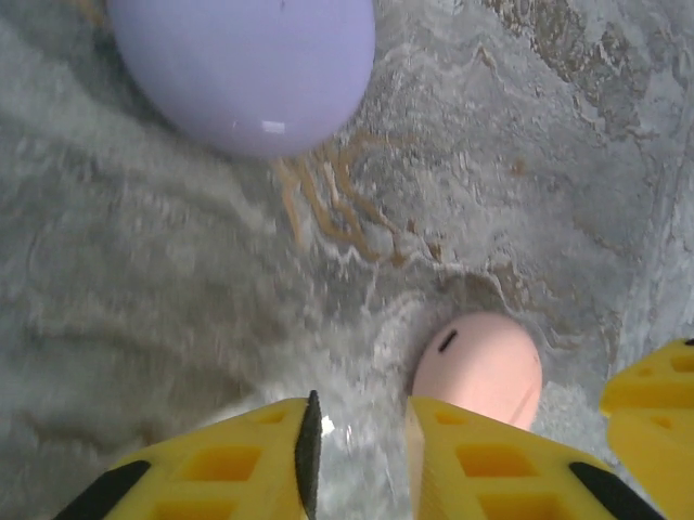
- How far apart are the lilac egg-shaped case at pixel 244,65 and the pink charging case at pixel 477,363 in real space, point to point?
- Approximately 9.6 centimetres
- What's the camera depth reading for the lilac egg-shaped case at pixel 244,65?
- Approximately 7.3 centimetres
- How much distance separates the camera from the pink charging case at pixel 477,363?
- Approximately 12.1 centimetres
